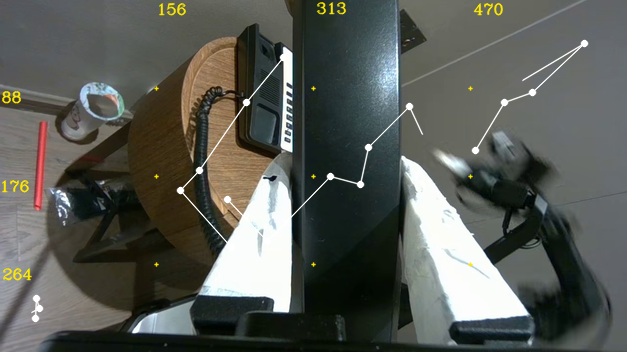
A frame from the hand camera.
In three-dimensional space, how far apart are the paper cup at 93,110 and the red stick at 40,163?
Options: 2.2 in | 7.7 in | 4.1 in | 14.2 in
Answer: 7.7 in
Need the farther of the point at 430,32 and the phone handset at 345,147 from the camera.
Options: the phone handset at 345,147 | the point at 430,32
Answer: the point at 430,32
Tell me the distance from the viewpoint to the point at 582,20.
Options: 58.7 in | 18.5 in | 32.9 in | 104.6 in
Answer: 32.9 in
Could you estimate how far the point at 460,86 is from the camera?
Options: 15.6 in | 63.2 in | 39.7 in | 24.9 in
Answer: 39.7 in
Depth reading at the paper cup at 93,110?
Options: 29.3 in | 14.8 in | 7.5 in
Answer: 29.3 in
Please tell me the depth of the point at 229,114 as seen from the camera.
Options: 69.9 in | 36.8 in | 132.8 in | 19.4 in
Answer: 19.4 in
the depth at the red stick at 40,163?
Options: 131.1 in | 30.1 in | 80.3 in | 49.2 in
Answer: 30.1 in
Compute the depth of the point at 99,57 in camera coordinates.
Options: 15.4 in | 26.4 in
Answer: 26.4 in
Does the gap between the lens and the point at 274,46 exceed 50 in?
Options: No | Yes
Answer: No
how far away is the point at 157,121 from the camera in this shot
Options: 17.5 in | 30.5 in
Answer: 17.5 in
